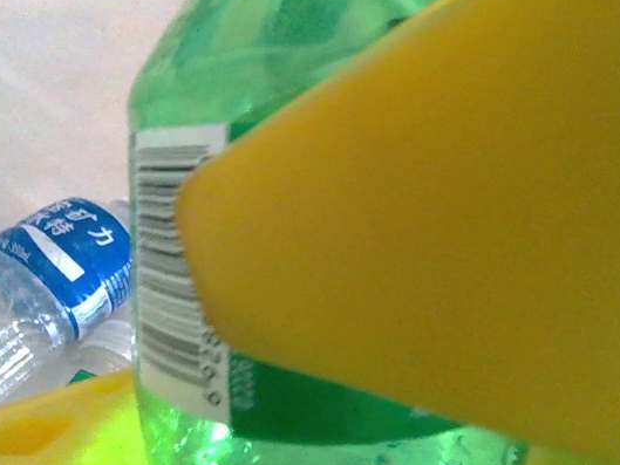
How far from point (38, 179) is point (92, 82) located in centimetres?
10.3

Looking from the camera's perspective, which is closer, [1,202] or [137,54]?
[1,202]

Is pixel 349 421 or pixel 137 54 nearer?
pixel 349 421

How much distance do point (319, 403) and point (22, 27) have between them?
0.414m

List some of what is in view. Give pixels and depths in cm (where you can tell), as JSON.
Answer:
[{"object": "blue-labelled bottle", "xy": [53, 267], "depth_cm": 20.9}, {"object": "green bottle", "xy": [306, 74]}]

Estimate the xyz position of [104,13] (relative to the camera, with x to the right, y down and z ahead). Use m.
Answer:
(-0.182, -0.195, 0.406)

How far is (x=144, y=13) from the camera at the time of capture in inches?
16.93

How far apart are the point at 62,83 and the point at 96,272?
0.644 feet

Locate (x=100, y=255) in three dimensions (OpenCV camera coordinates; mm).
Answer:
(-100, 11, 224)

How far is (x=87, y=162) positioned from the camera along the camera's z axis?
31.9 centimetres

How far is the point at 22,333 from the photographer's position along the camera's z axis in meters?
0.196

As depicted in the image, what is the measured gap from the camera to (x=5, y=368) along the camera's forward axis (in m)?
0.191

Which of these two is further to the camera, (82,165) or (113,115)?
(113,115)

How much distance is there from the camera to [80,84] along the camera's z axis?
35.0 cm

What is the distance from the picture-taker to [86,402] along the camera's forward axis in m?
0.077

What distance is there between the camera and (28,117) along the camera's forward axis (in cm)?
31.6

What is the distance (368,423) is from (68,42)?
41.0 cm

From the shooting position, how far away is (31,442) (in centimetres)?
7.2
